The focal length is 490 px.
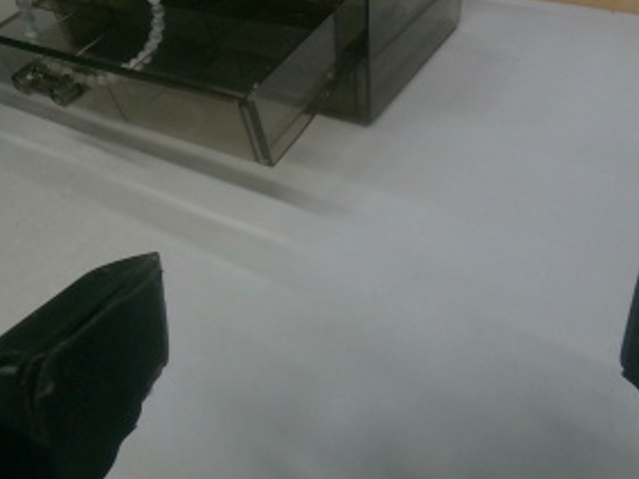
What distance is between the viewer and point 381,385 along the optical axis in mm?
155

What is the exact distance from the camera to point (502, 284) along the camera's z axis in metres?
0.177

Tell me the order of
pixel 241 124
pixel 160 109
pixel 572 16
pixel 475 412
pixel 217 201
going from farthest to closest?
1. pixel 572 16
2. pixel 217 201
3. pixel 160 109
4. pixel 241 124
5. pixel 475 412

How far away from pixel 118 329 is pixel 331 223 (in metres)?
0.143

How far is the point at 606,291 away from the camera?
17.0 centimetres

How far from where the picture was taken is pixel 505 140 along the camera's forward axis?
0.236 m

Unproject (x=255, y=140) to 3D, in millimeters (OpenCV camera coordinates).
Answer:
(-23, -36, 182)

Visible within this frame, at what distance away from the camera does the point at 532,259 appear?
184mm

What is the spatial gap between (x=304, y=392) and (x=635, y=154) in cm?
18.7

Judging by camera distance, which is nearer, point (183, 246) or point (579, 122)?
point (183, 246)

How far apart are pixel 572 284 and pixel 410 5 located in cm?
16.0

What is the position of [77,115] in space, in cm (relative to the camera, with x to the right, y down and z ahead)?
(-13.8, -7.1, 28.6)

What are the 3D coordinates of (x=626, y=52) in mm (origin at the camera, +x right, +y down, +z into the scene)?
(184, -112, 283)

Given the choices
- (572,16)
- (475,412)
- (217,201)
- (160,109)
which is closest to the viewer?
(475,412)

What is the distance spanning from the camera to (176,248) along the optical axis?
206mm

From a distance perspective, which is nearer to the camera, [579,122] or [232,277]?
[232,277]

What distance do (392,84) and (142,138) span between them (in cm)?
13.5

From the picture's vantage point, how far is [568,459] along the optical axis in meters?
0.133

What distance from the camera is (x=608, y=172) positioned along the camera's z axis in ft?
0.700

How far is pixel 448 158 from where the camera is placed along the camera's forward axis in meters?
0.230

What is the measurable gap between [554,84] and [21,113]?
0.306 meters

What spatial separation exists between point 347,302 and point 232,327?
0.138ft

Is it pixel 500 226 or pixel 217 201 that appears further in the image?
pixel 217 201
